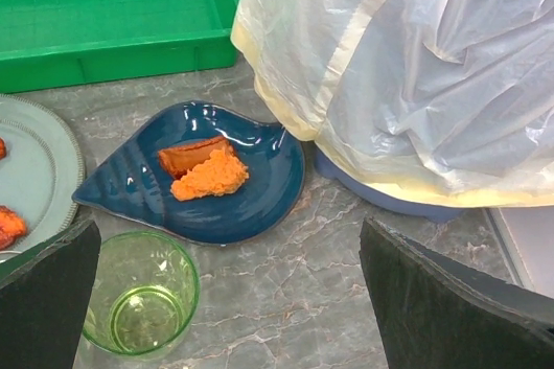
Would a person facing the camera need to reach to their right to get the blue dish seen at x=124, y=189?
yes
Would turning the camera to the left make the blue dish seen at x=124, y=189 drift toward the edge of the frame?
no
